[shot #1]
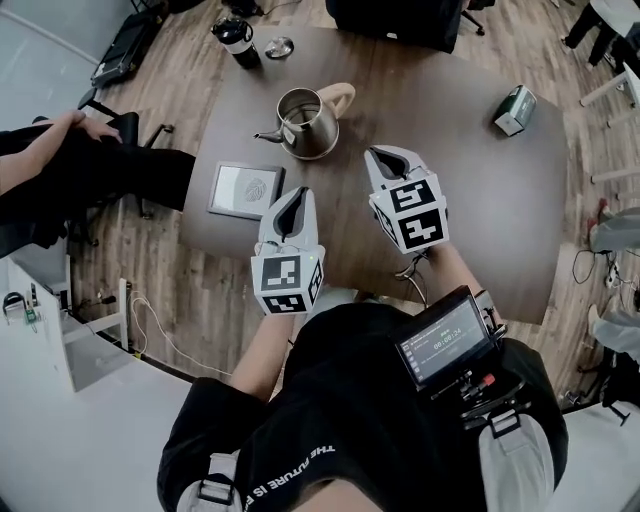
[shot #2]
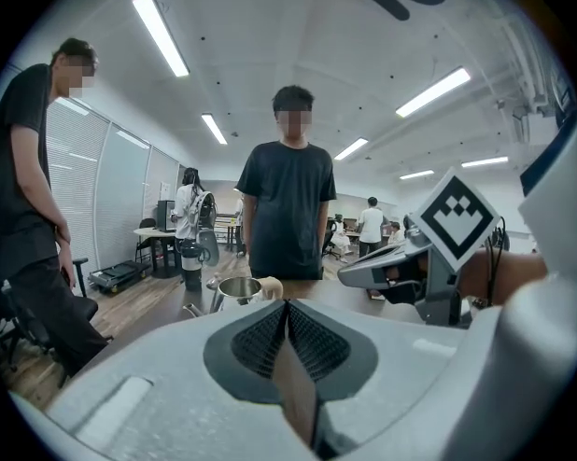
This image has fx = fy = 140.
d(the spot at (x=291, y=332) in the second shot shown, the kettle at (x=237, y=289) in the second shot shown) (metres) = 0.25
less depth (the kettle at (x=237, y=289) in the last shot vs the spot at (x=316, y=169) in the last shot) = kettle at (x=237, y=289) in the last shot
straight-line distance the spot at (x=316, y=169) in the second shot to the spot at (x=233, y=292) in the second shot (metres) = 0.67
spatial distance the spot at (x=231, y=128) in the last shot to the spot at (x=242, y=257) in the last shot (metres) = 3.83
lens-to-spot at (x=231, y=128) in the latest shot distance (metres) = 3.55
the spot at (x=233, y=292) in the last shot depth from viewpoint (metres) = 0.30
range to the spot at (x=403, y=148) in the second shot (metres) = 3.12
